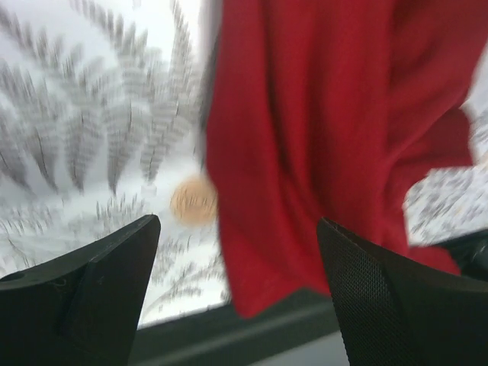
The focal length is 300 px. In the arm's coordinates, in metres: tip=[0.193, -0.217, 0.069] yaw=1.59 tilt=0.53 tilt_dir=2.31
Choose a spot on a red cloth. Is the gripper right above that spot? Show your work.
Red cloth: pixel (339, 94)
Where the gripper would land: (201, 172)
Gap right in the image ≈ 0.073 m
Gap up in the image ≈ 0.051 m
Image right, in the arm's axes = (cos(yaw), sin(yaw)) = (cos(1.59), sin(1.59)) = (-0.019, 1.000)
Image up, in the arm's axes = (-sin(yaw), cos(yaw)) = (-1.000, -0.019)
Move = gap right × image right + gap up × image up = 0.073 × (-0.019, 1.000) + 0.051 × (-1.000, -0.019) = (-0.052, 0.072) m
New position = tip + move = (0.193, -0.217) + (-0.052, 0.072) = (0.141, -0.145) m
Distance to move = √((-0.052)² + 0.072²) = 0.089 m
Lined up (within 0.02 m)? 0.089 ≥ 0.02, so no
